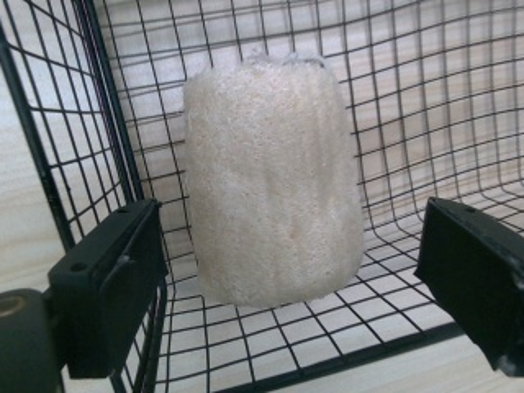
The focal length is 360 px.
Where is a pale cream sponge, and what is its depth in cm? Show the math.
Location: (274, 176)
Opposite edges: (258, 58), (285, 304)
Span in pixels = sqrt((285 - 258)^2 + (304 - 58)^2) = 247 px
Real span ≈ 7.7 cm
Distance from the camera = focal length * real span / span in pixels = 360 * 7.7 / 247 = 11.2 cm
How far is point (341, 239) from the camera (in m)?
0.114
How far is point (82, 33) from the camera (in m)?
0.142
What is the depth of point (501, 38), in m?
0.181
